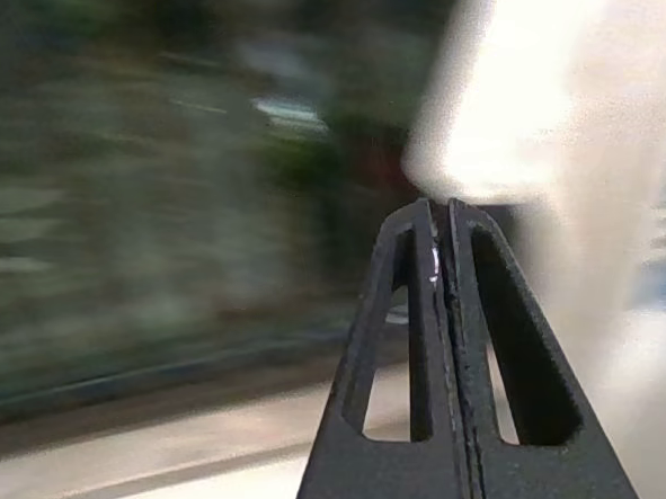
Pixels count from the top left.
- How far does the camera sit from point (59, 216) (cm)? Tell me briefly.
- That's 94.0 centimeters.
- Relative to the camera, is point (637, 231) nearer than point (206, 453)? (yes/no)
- Yes.
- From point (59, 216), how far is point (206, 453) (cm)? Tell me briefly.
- I get 43.5 centimeters.
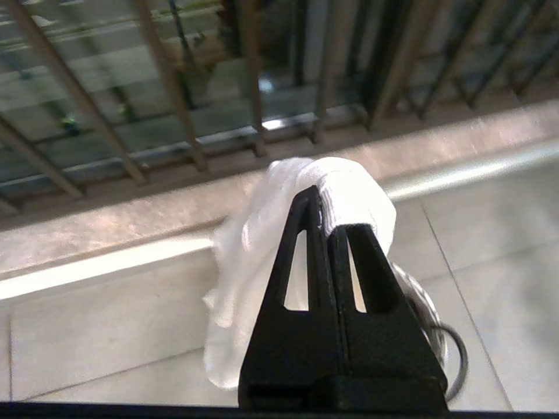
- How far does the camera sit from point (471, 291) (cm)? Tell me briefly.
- That's 100.1 centimeters.
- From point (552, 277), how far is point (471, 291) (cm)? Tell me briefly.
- I get 24.1 centimeters.
